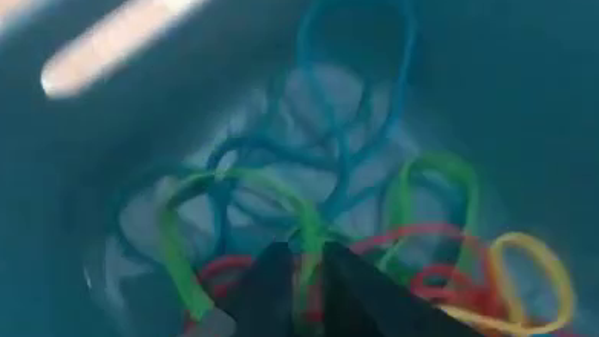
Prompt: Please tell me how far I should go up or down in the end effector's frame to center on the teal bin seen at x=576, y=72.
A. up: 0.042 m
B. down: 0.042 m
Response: A

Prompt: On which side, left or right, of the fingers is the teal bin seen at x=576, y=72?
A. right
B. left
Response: A

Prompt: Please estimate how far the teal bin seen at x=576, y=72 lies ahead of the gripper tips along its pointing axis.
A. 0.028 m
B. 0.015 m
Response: B

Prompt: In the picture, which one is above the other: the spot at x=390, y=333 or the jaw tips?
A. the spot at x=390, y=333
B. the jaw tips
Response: B

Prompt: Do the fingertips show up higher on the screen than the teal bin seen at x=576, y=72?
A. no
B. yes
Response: A

